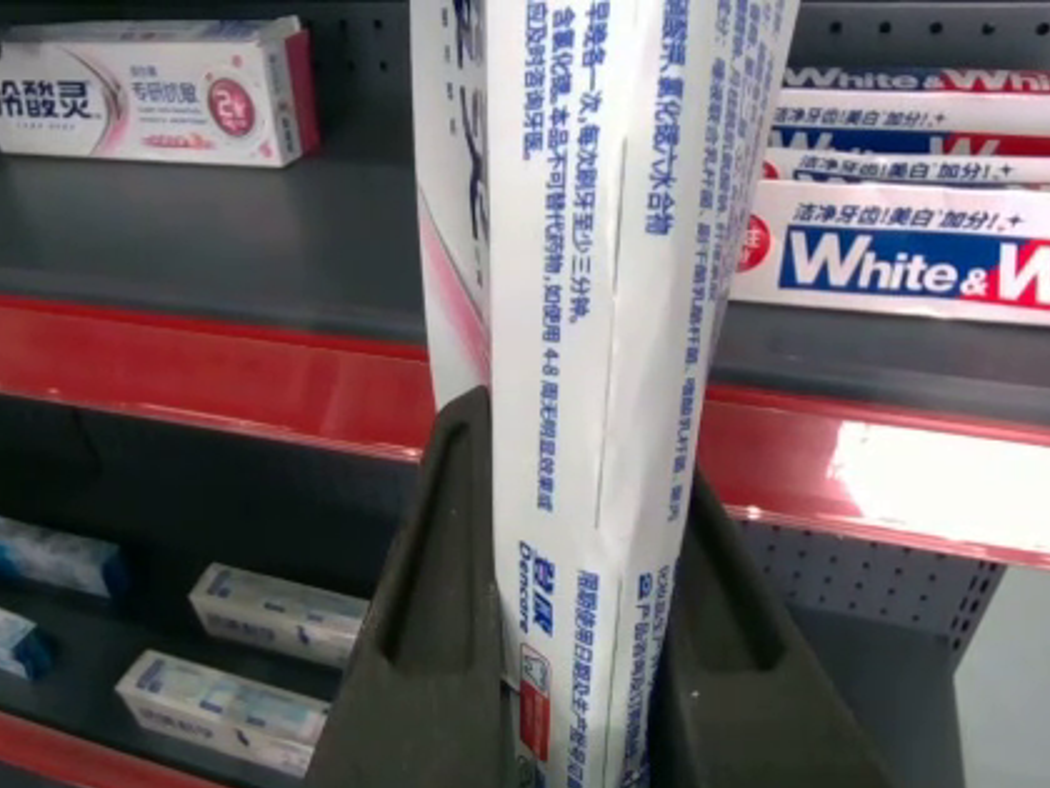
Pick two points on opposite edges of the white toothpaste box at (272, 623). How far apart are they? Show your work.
Actual size ≈ 5.9 cm
Edges: (267, 647), (283, 581)
Apparent size = sqrt((283 - 267)^2 + (647 - 581)^2) = 68 px
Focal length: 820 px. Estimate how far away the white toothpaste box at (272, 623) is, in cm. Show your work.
Depth = focal length * actual size / apparent size = 820 * 5.9 / 68 = 71.1 cm
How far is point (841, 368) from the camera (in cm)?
24.8
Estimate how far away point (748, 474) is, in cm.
25.6
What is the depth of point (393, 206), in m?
0.384
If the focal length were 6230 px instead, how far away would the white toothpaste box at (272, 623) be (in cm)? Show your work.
Depth = focal length * actual size / apparent size = 6230 * 5.9 / 68 = 540.5 cm
